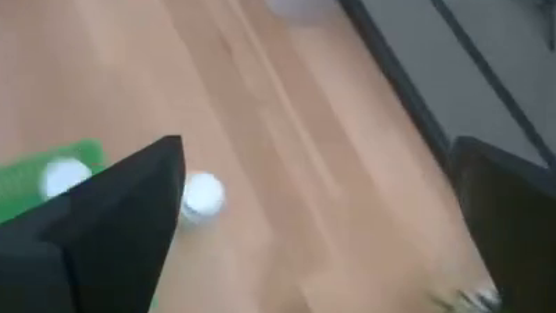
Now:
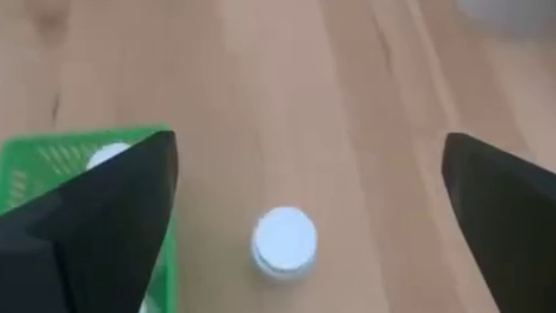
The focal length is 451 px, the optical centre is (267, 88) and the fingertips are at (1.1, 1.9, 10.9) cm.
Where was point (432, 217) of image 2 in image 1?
[286, 166]
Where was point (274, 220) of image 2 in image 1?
[195, 184]
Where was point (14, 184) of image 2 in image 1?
out of view
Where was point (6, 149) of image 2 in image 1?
out of view
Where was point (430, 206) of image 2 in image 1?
[281, 157]
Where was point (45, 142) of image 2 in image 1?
out of view
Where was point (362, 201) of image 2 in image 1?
[237, 159]
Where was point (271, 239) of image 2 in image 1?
[196, 197]
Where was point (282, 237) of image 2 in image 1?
[203, 194]
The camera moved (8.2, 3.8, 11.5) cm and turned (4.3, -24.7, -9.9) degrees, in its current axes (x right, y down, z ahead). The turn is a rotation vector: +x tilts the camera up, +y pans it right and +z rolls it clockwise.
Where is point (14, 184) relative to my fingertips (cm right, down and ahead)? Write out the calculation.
Match in image 1: out of view, so can't triangulate
Estimated depth ~ 29.3 cm
Right of the camera ~ -16.6 cm
Down from the camera ~ 6.2 cm
From the fingertips = (right, down, depth) - fingertips = (-16.6, 6.2, 29.3) - (1.1, 1.9, 10.9) = (-17.7, 4.3, 18.4) cm
Would closing now pinch that exact spot? no
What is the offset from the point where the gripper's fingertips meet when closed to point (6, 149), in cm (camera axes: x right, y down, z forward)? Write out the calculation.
Match in image 1: out of view, so can't triangulate
Estimated depth ~ 28.7 cm
Right of the camera ~ -16.8 cm
Down from the camera ~ 3.9 cm
From the fingertips = (right, down, depth) - fingertips = (-16.8, 3.9, 28.7) - (1.1, 1.9, 10.9) = (-17.9, 2.0, 17.8) cm
Would closing now pinch that exact spot? no
